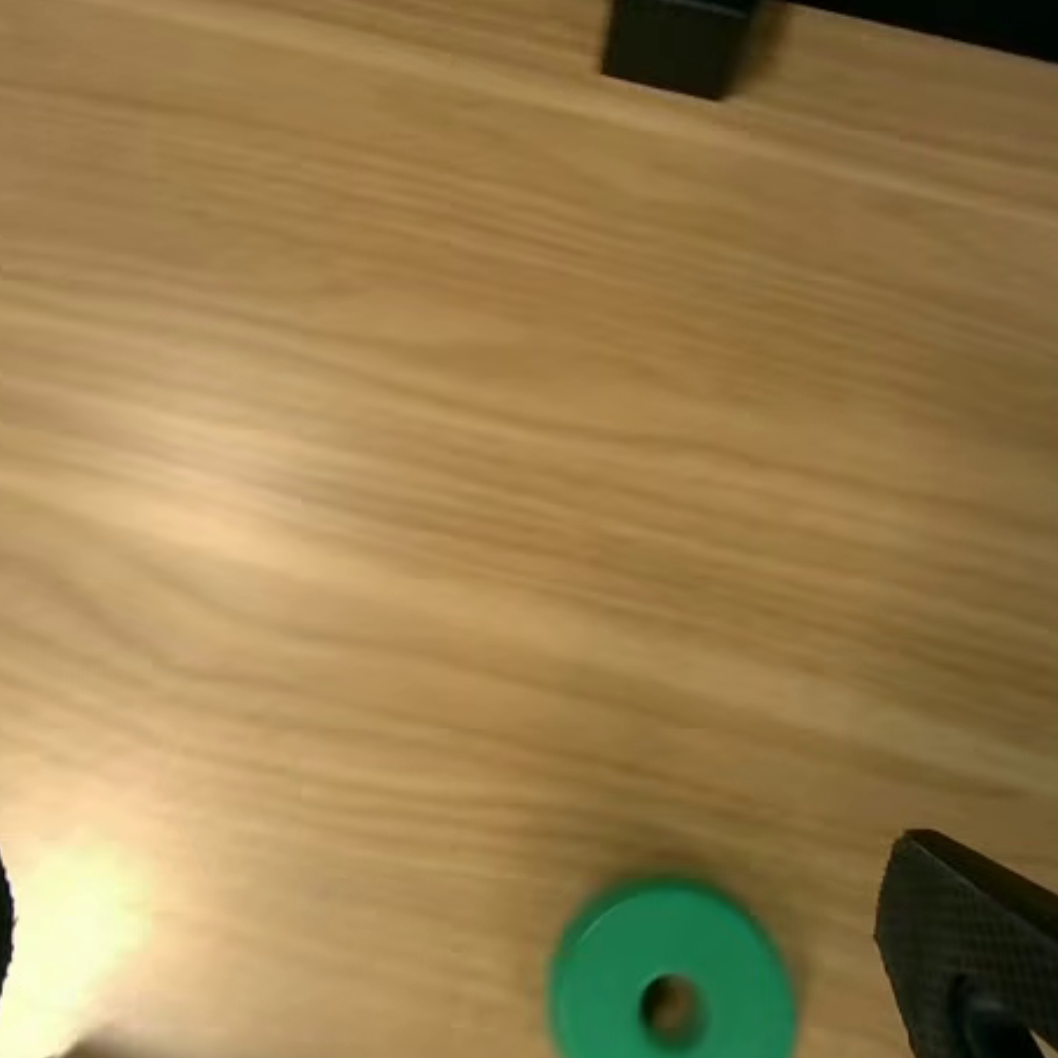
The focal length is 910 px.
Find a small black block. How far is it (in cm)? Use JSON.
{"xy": [676, 33], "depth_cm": 27.7}
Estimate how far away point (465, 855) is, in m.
0.23
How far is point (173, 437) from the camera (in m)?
0.27
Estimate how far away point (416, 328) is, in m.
0.28
